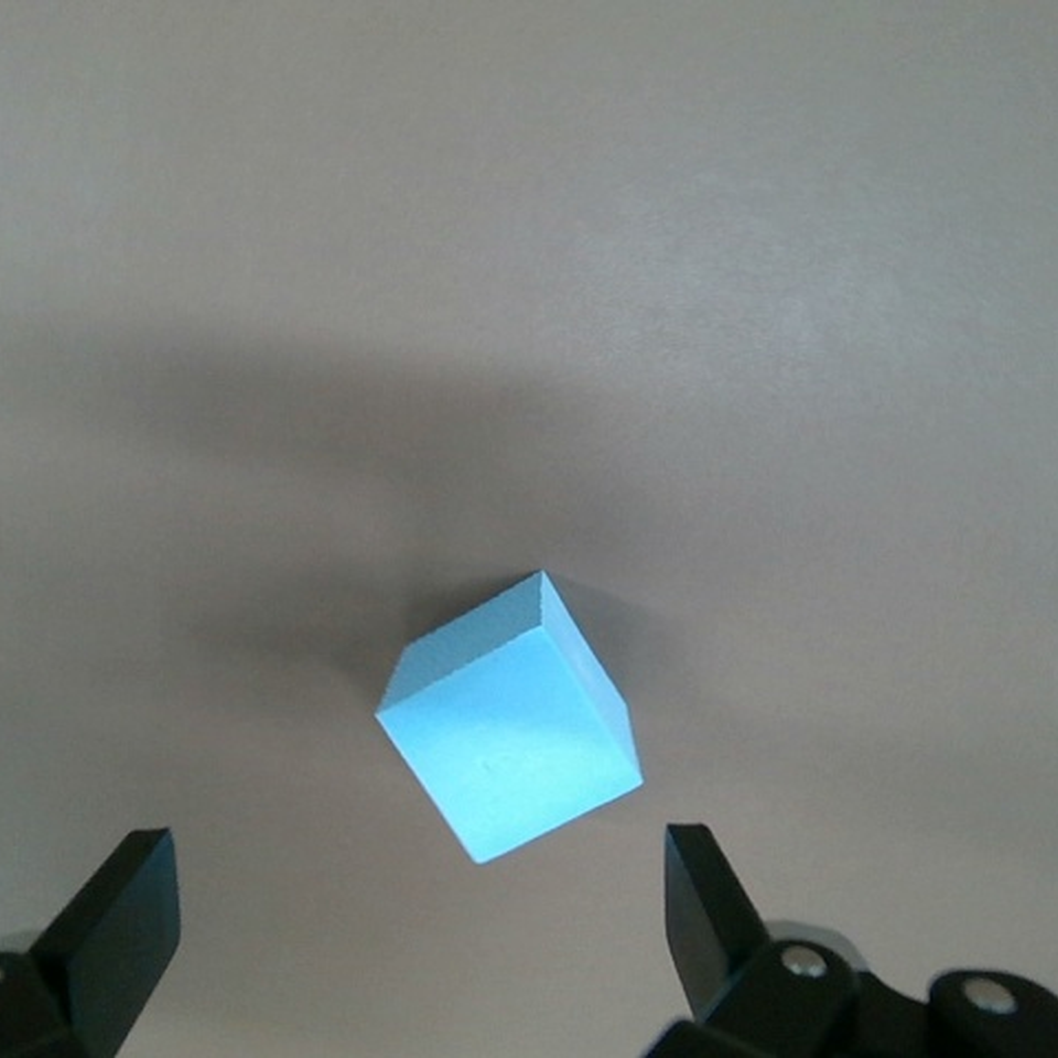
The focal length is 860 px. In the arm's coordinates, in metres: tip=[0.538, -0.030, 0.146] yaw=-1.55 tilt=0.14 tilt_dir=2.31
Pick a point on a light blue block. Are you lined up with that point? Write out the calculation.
Light blue block: pixel (503, 710)
Going straight down, the gripper lands at: (467, 675)
Offset right in the image: about 0.010 m
Offset up in the image: about -0.011 m
Image right, in the arm's axes = (cos(yaw), sin(yaw)) = (cos(-1.55), sin(-1.55)) = (0.021, -1.000)
Image up, in the arm's axes = (-sin(yaw), cos(yaw)) = (1.000, 0.021)
Move = offset right * image right + offset up * image up = 0.010 * (0.021, -1.000) + (-0.011) * (1.000, 0.021) = (-0.011, -0.010) m
Target = tip + move = (0.538, -0.030) + (-0.011, -0.010) = (0.527, -0.040) m
Length of the move = sqrt((-0.011)^2 + (-0.010)^2) = 0.015 m
Lined up (within 0.02 m)? 0.015 < 0.02, so yes
